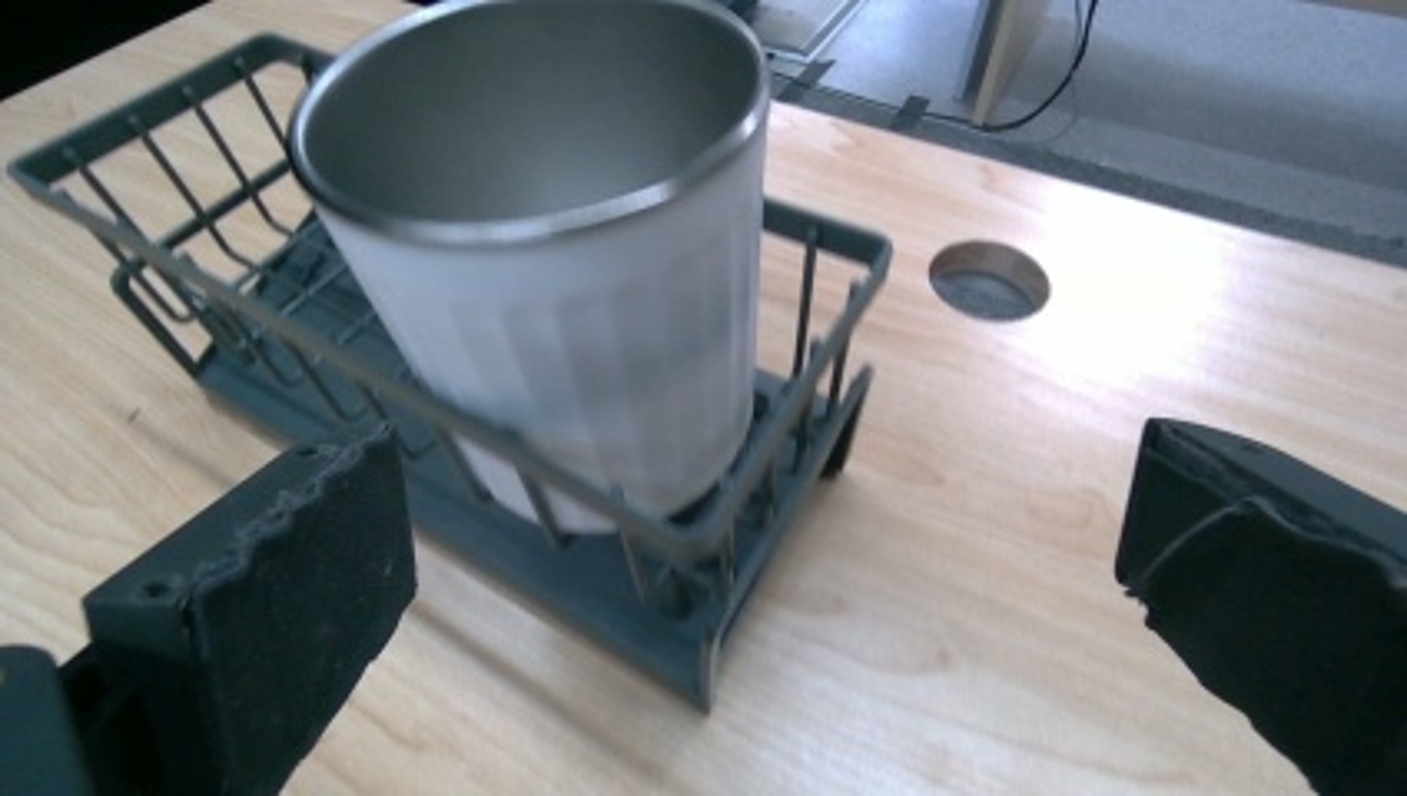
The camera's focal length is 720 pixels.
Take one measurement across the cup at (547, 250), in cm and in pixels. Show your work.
Physical size ~ 7.2 cm
Edges: (338, 240), (755, 261)
Size in the image = sqrt((755 - 338)**2 + (261 - 240)**2) = 418 px
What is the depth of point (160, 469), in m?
0.263
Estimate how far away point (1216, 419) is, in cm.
25.8
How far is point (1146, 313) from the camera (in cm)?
29.0
